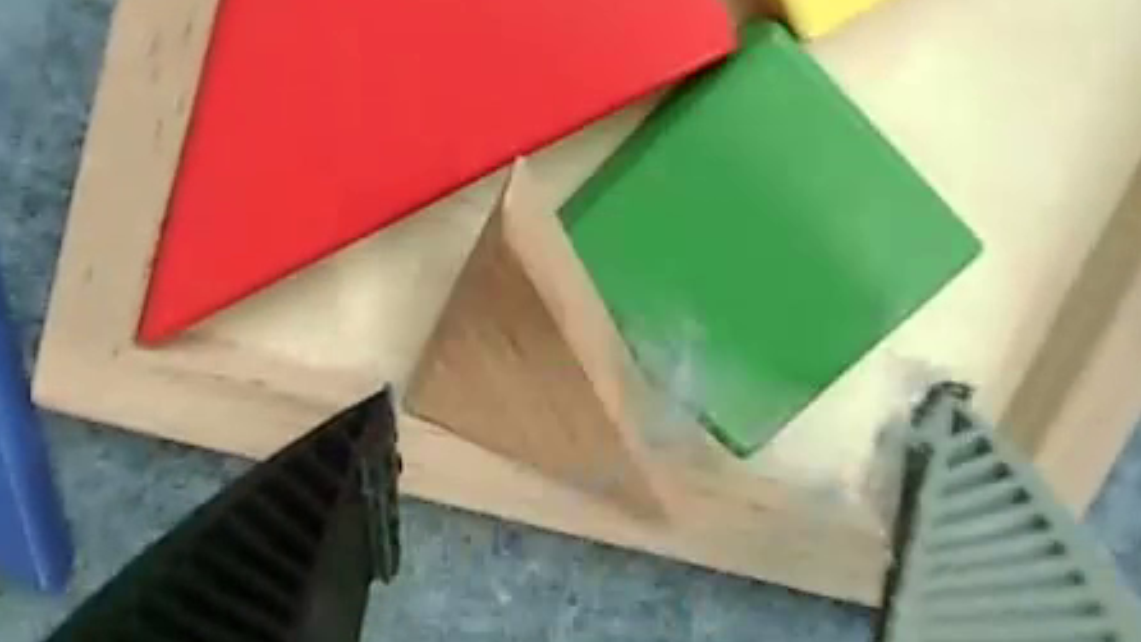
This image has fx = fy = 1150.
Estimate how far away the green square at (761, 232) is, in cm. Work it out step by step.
Actual size ~ 3.3 cm
Edges: (635, 348), (873, 130)
Size in pixels = sqrt((873 - 635)**2 + (348 - 130)**2) = 323 px
Distance from the camera = focal length * actual size / size in pixels = 1150 * 3.3 / 323 = 11.7 cm
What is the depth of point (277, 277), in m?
0.12
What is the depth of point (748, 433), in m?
0.13
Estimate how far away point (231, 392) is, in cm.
12.7
